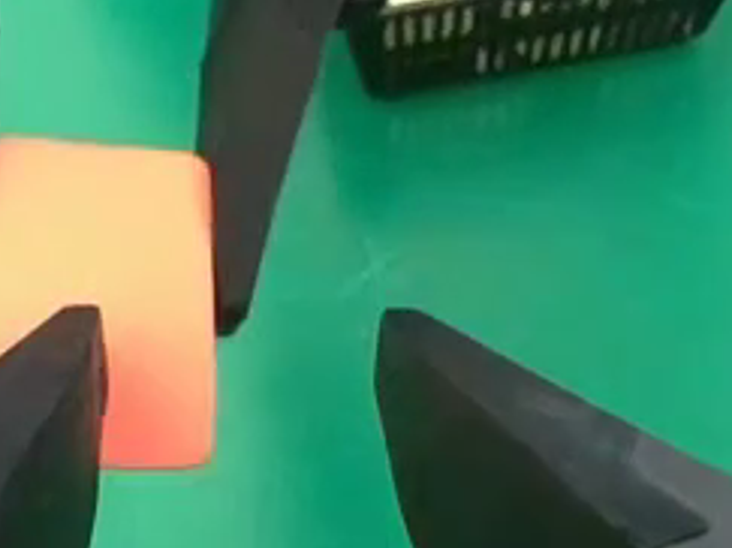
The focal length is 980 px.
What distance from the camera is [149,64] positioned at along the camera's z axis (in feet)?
1.36

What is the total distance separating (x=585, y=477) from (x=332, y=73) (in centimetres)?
34.6

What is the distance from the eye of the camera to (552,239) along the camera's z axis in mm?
352

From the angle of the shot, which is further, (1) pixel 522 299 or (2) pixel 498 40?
(2) pixel 498 40

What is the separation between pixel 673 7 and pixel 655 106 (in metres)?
0.04

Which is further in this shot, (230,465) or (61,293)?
(230,465)

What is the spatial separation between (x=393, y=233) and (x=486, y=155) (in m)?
0.05

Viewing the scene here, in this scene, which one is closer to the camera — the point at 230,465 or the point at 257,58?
the point at 257,58

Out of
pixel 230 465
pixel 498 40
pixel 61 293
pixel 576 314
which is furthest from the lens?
pixel 498 40

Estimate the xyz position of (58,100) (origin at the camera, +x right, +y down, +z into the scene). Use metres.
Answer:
(-0.132, -0.075, 0.404)

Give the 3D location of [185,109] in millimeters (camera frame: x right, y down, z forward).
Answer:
(-75, -68, 396)

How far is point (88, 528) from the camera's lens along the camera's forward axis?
0.09 meters

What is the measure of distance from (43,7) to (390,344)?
39.5 centimetres

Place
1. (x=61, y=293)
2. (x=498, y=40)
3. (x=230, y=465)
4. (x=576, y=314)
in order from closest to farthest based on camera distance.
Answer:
(x=61, y=293) < (x=230, y=465) < (x=576, y=314) < (x=498, y=40)

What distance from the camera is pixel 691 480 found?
7.4 cm

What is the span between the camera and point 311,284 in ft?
1.12

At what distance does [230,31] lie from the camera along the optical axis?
0.14 metres

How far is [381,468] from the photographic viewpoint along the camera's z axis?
0.30m

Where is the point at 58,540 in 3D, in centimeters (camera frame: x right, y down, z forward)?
(-2.6, 2.3, 8.1)

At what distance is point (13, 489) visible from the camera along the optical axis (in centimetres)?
6.5

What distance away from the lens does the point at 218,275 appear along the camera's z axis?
0.14 metres

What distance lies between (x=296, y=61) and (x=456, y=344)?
0.06 m

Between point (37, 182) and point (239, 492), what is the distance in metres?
0.19
